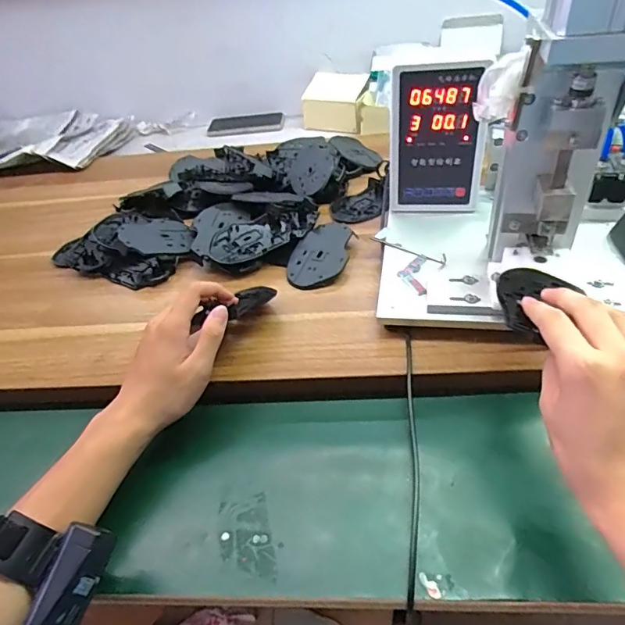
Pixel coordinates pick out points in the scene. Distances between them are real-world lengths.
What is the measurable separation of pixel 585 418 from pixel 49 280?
0.642 m

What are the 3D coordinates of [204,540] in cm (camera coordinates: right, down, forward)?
(-8.6, 18.2, 37.4)

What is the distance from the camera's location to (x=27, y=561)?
32.7 cm

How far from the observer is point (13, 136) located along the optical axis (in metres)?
1.077

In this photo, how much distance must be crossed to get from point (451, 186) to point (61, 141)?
771 millimetres

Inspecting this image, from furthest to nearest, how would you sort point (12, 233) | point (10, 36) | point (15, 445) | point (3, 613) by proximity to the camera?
point (10, 36) → point (12, 233) → point (15, 445) → point (3, 613)

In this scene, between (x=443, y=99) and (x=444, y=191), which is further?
(x=444, y=191)

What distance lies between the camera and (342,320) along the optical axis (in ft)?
1.641

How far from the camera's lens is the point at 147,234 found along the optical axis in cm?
61.7

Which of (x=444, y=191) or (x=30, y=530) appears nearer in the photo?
(x=30, y=530)

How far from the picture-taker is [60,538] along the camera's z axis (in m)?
0.335

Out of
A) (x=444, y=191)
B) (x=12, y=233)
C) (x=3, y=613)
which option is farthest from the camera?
(x=12, y=233)

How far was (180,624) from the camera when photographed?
0.970 m

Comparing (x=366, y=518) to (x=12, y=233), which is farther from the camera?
(x=12, y=233)

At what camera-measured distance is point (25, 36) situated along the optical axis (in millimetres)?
1007

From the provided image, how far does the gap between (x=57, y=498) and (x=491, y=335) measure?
39.6 centimetres

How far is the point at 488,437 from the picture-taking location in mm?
428

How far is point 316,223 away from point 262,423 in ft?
0.942

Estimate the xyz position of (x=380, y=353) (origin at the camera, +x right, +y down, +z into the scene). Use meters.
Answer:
(0.068, 0.041, 0.468)

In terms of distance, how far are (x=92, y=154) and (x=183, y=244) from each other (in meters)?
0.443

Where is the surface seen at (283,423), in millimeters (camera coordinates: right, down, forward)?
(-28, 106, 445)

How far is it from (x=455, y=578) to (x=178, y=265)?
46.4cm

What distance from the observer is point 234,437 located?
0.442 meters
